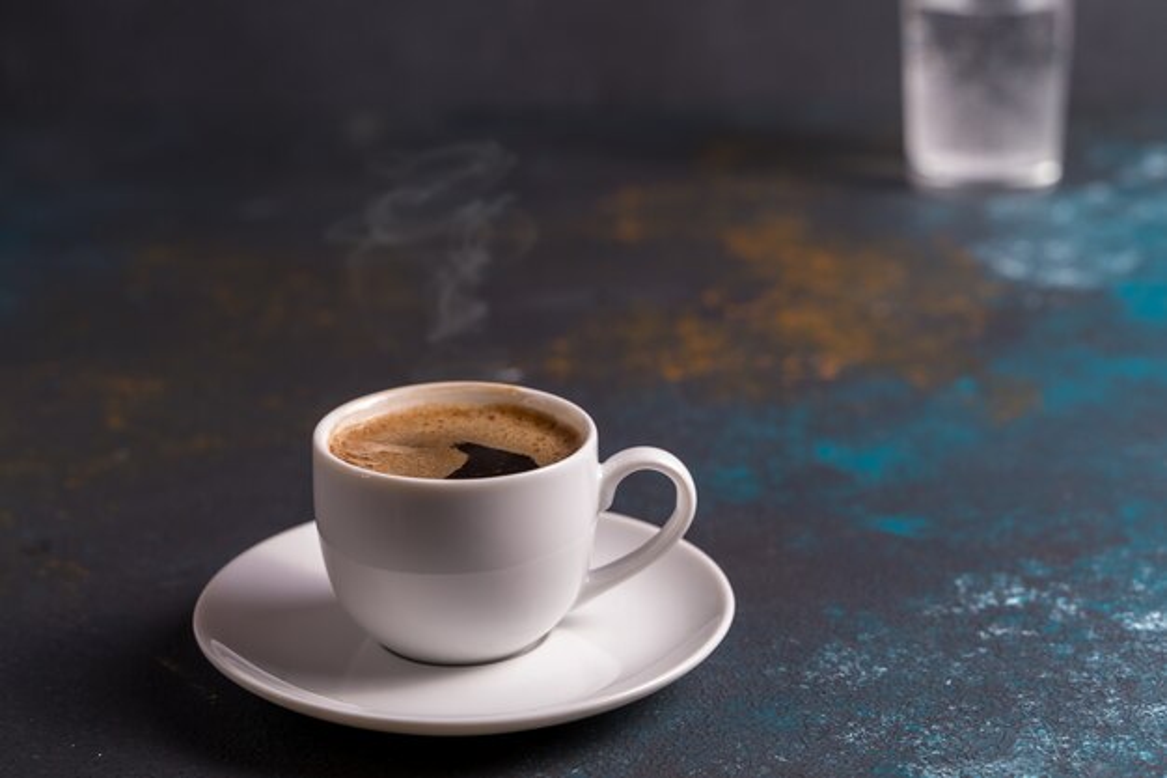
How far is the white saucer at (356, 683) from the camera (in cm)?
67.1
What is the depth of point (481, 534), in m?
0.659
